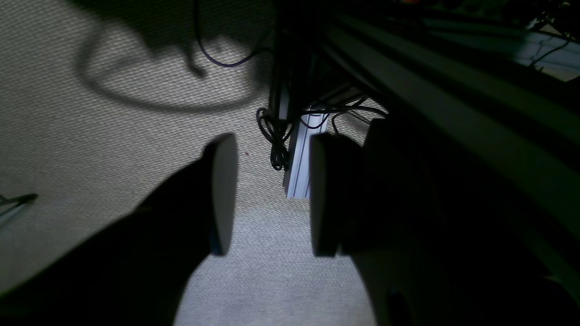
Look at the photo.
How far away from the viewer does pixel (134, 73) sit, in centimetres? I'd say 51.8 cm.
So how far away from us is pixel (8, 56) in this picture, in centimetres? Around 48.7 cm.
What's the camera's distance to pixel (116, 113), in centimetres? Close to 55.4 cm.
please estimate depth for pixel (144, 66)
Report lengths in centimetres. I'd say 51.4 cm.
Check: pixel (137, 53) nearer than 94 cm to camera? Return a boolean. True
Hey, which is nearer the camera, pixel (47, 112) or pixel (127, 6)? It's pixel (127, 6).
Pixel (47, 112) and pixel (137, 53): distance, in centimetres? They're about 23.2 cm apart.
